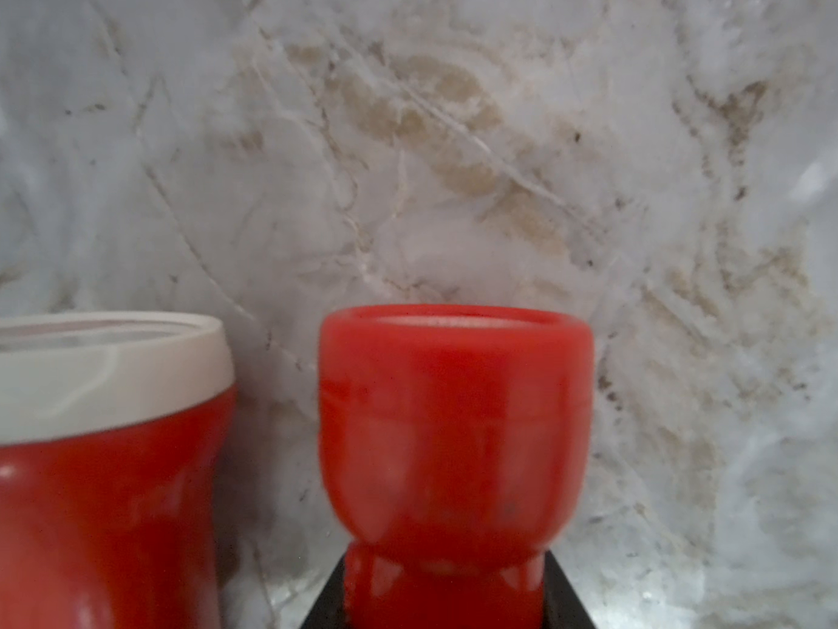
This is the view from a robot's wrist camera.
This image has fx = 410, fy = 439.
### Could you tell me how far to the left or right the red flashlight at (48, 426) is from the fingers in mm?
Left by 54 millimeters.

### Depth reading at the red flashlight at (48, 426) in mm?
56 millimeters.

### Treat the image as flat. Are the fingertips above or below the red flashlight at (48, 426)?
Below.

